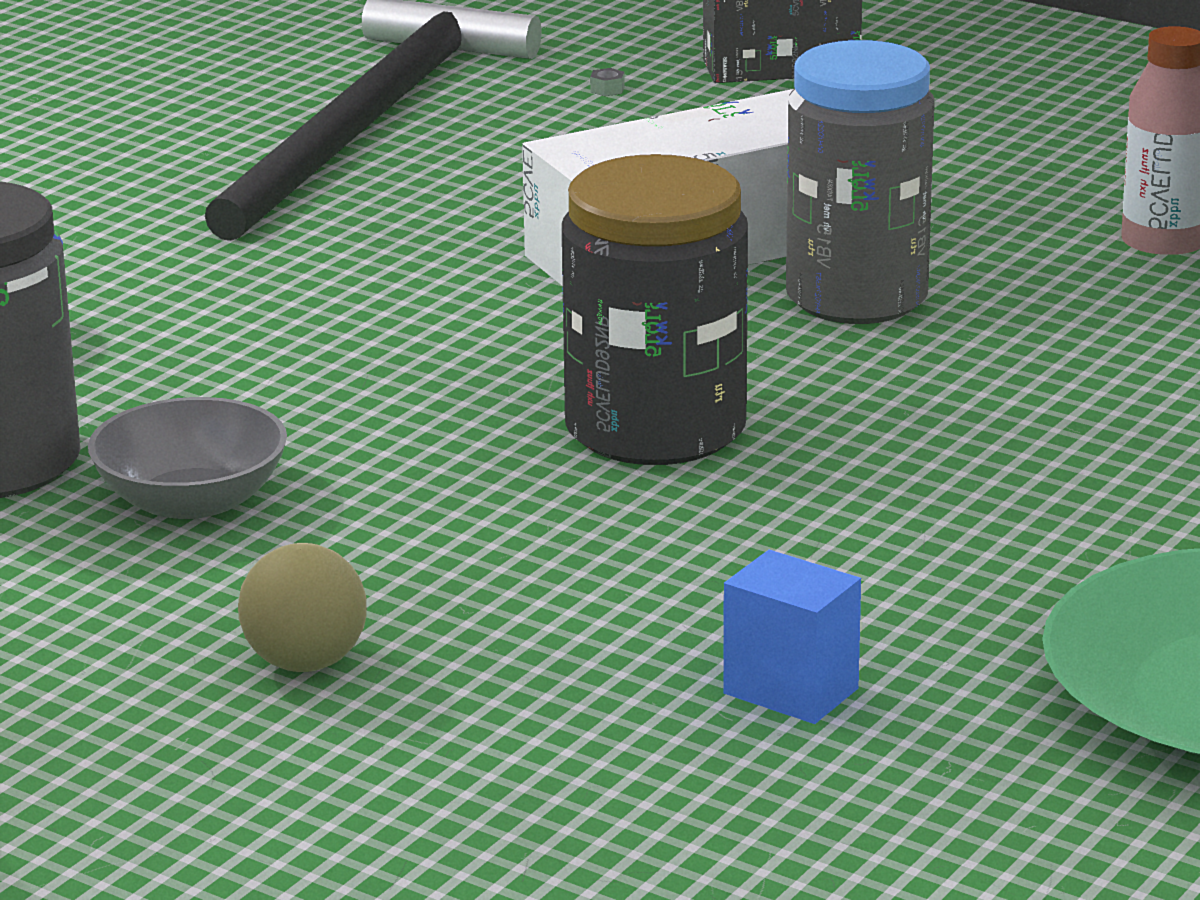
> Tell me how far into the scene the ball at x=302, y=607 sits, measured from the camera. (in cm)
Looks like 150 cm.
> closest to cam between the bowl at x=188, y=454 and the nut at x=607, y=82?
Looks like the bowl.
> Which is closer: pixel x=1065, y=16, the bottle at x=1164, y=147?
The bottle at x=1164, y=147 is nearer.
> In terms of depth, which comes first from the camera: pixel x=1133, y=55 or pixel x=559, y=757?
Pixel x=559, y=757, it seems.
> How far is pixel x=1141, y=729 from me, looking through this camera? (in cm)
Looks like 145 cm.
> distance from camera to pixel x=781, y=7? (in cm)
About 214 cm from the camera.
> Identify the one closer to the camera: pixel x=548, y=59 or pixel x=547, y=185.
Pretty sure it's pixel x=547, y=185.
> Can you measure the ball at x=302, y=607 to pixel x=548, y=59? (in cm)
77 cm
